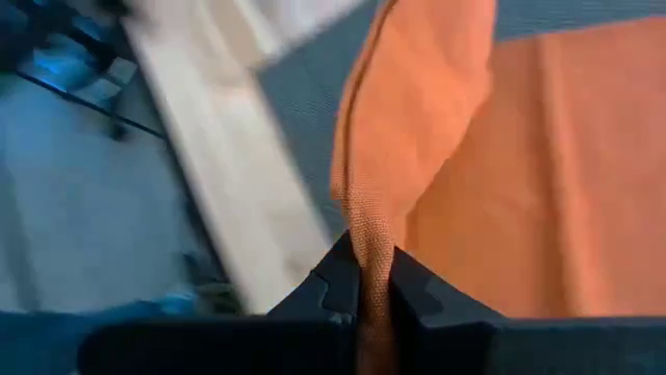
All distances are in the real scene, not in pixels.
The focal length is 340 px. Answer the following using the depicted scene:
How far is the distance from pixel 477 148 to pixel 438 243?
0.079 m

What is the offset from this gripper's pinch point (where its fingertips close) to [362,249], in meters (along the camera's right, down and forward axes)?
(-0.003, -0.003, -0.022)

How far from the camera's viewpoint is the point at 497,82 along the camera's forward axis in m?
0.269

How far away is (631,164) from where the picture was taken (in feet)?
0.761

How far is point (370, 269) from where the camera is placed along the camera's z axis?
0.083 m

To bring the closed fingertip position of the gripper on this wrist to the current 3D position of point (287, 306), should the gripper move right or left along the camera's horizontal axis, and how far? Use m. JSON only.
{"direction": "left", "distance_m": 0.019}

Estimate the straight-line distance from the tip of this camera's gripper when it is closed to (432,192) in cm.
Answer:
16.1

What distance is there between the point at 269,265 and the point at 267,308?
0.128ft

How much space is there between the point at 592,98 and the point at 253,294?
0.320 m

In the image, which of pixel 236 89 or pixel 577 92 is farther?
pixel 236 89

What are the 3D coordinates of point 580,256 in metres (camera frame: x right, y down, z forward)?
(0.170, 0.047, 0.231)

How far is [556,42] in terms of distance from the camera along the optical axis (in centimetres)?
26.2

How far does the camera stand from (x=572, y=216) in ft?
0.778

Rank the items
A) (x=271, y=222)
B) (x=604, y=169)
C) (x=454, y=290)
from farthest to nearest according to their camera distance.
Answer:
(x=271, y=222) → (x=604, y=169) → (x=454, y=290)

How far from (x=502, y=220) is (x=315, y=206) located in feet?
0.504

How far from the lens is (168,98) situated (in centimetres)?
40.2

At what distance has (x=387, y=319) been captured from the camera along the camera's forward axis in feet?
0.249

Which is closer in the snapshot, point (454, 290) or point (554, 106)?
point (454, 290)

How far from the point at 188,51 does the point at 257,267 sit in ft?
0.891

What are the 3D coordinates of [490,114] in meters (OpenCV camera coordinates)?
(0.124, -0.059, 0.265)

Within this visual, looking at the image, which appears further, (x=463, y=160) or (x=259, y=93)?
(x=259, y=93)

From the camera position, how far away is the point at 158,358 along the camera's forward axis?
0.114 feet

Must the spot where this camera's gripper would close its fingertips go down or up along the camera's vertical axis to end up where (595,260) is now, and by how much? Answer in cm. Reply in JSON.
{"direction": "down", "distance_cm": 3.1}

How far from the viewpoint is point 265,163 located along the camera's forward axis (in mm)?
337

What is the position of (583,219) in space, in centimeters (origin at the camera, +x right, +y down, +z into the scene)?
(17.5, 2.1, 23.5)

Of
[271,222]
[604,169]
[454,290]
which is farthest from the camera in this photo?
[271,222]

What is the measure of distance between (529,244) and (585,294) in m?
0.045
